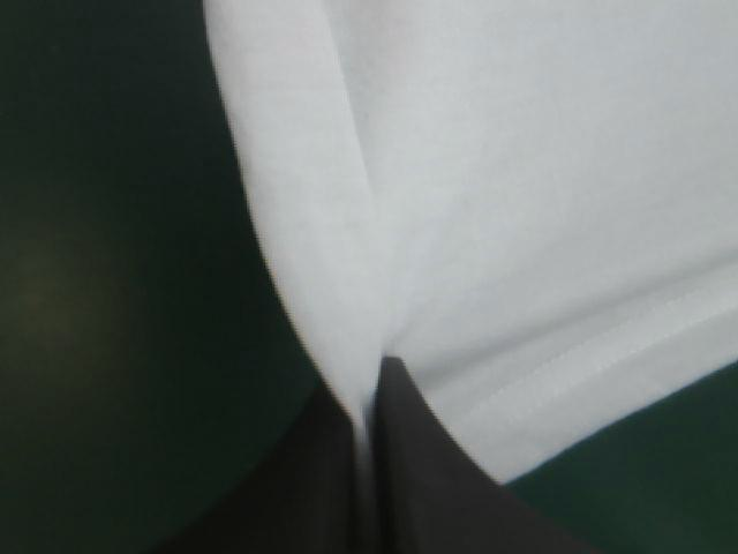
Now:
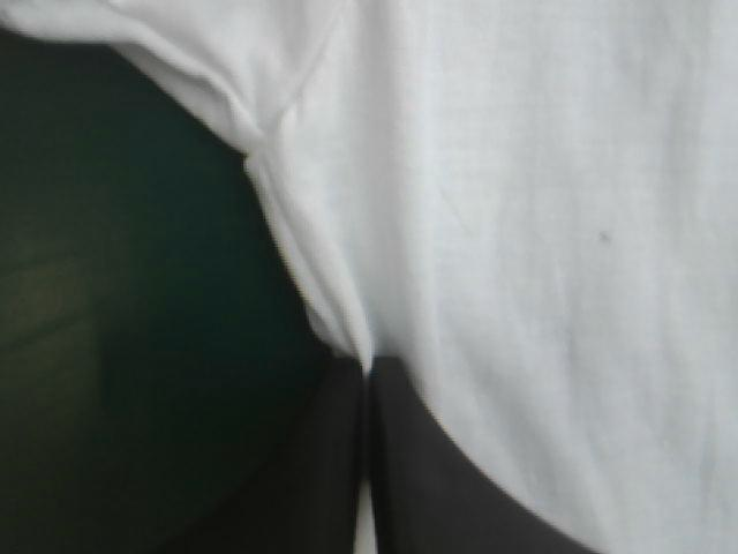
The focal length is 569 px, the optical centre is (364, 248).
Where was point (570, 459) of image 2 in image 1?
out of view
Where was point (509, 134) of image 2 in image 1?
out of view
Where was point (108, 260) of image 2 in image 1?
out of view
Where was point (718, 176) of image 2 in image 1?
out of view
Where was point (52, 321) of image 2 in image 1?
out of view
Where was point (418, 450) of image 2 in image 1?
on the gripper
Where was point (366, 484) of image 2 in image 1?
on the gripper
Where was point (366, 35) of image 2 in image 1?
out of view
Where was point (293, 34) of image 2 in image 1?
out of view
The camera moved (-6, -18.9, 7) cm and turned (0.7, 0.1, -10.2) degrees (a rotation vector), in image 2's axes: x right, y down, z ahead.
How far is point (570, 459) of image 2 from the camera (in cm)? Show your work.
In image 1: out of view, so can't triangulate
Estimated depth ≈ 12.6 cm
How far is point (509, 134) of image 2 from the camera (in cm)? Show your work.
In image 1: out of view, so can't triangulate
Estimated depth ≈ 11.8 cm
